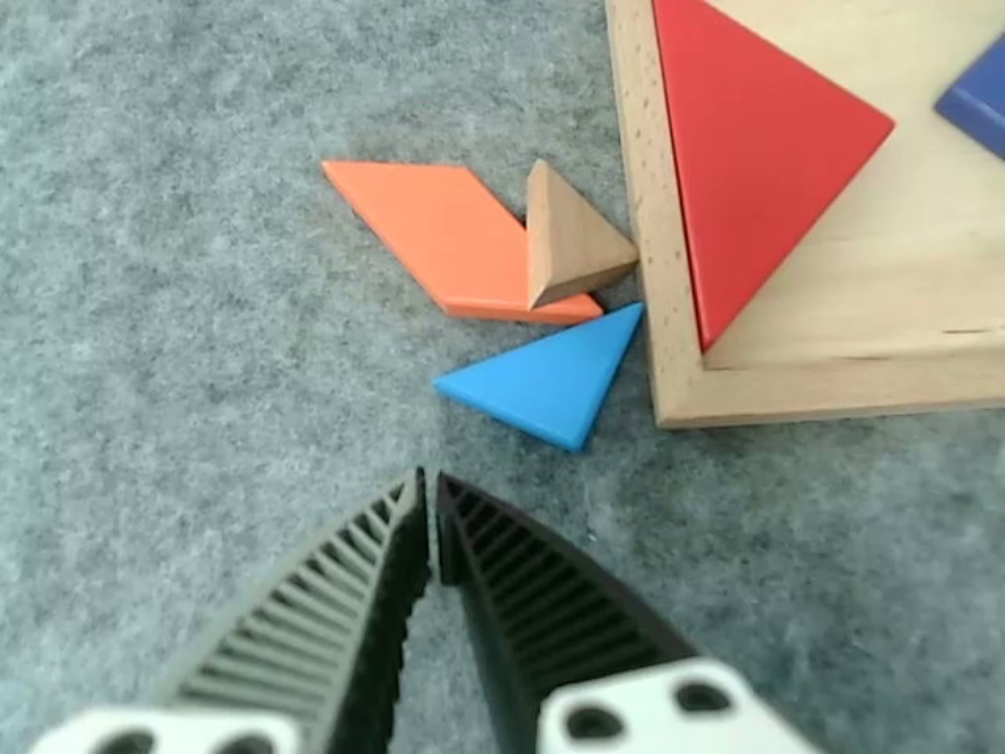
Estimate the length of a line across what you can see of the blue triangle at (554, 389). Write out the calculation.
Actual span ≈ 2.5 cm
Edges: (535, 339), (577, 449)
Apparent span = √((577 − 535)² + (449 − 339)²) = 118 px
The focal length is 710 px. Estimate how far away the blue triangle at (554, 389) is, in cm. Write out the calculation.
Distance = focal length × actual span ÷ apparent span = 710 × 2.5 ÷ 118 = 15.0 cm
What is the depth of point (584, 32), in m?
0.180
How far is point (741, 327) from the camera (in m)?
0.154
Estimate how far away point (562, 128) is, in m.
0.173
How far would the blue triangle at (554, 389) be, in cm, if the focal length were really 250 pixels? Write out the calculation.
Distance = focal length × actual span ÷ apparent span = 250 × 2.5 ÷ 118 = 5.3 cm
